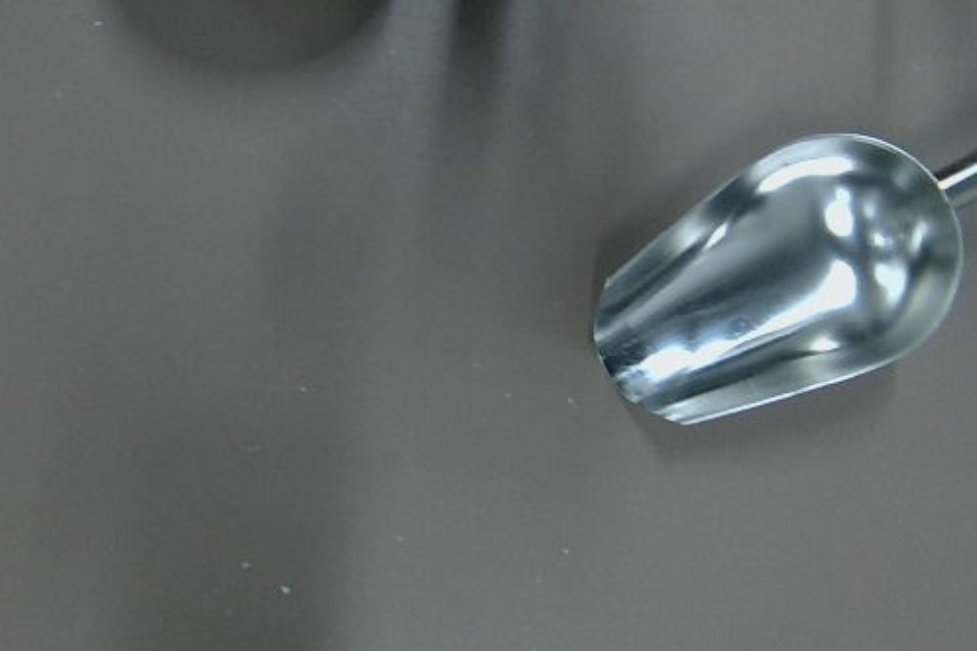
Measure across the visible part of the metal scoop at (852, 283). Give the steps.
Physical span ≈ 9.4 cm
Opposite edges: (805, 141), (880, 367)
Span in pixels = √((880 - 805)² + (367 - 141)²) = 238 px
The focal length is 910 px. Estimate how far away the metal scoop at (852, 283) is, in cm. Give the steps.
Depth = focal length × physical span / span in pixels = 910 × 9.4 / 238 = 35.9 cm
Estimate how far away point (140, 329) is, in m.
0.389
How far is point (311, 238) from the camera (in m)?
0.398
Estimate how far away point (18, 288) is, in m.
0.388
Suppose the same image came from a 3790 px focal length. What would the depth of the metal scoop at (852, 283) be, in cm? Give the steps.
Depth = focal length × physical span / span in pixels = 3790 × 9.4 / 238 = 149.7 cm
